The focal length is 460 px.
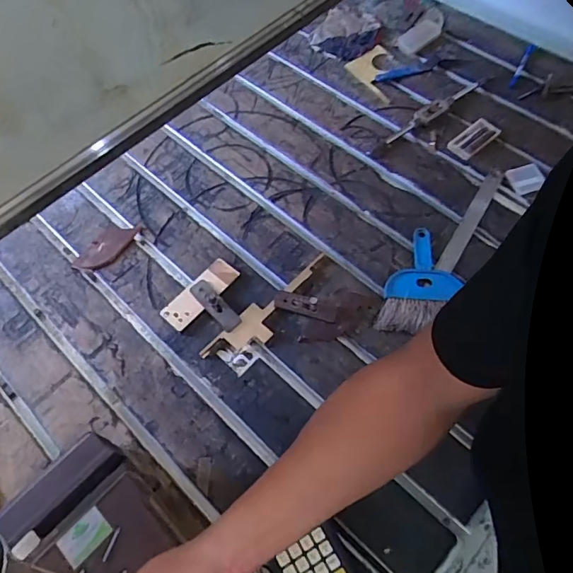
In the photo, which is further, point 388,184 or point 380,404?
point 388,184

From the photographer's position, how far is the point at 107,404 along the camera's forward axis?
663 mm

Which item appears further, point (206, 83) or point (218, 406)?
point (218, 406)

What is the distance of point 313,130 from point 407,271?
0.351 metres

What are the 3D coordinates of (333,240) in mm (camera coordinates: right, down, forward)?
(79, -78, 781)

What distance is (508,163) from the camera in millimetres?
828

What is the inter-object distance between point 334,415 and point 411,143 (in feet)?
2.096

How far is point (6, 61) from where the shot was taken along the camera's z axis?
351 mm

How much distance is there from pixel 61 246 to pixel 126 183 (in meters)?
0.162

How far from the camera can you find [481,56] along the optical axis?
0.989 meters

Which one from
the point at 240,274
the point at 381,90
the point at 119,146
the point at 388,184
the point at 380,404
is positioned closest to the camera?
the point at 380,404

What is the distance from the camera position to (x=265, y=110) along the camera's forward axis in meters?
0.932

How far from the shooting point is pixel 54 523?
496 mm

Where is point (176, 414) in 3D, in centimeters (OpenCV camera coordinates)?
(-15.4, 18.0, 64.9)

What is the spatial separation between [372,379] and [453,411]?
2.73 inches

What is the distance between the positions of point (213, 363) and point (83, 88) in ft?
1.336

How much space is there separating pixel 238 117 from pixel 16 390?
626mm

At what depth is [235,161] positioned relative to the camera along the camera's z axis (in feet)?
2.823

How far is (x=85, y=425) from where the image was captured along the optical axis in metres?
0.650

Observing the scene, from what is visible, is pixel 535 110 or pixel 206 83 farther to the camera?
pixel 535 110

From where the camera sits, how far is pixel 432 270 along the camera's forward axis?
0.729 meters

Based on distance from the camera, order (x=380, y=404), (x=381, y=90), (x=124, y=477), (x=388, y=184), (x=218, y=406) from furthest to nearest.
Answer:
1. (x=381, y=90)
2. (x=388, y=184)
3. (x=218, y=406)
4. (x=124, y=477)
5. (x=380, y=404)

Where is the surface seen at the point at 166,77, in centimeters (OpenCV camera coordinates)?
(-11.9, -20.8, 46.0)
